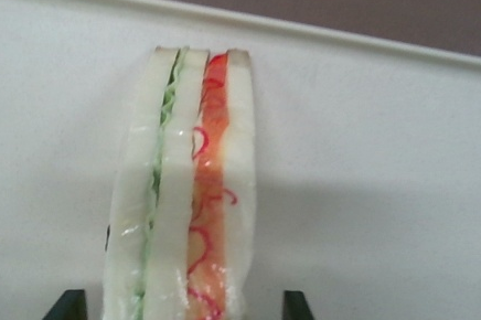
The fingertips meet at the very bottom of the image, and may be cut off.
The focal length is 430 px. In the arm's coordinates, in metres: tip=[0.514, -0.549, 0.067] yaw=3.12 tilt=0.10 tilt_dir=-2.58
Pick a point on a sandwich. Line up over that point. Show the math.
Sandwich: at (184, 263)
Spot straight below the gripper: (187, 305)
Gap right in the image ≈ -0.001 m
Gap up in the image ≈ 0.025 m
Image right, in the arm's axes = (cos(yaw), sin(yaw)) = (cos(3.12), sin(3.12)) = (-1.000, 0.022)
Image up, in the arm's axes = (-sin(yaw), cos(yaw)) = (-0.022, -1.000)
Move = gap right × image right + gap up × image up = -0.001 × (-1.000, 0.022) + 0.025 × (-0.022, -1.000) = (0.000, -0.025) m
Target = tip + move = (0.514, -0.549) + (0.000, -0.025) = (0.514, -0.574) m
Distance to move = √(0.000² + (-0.025)²) = 0.025 m
Lined up already (within 0.02 m)? 0.025 ≥ 0.02, so no
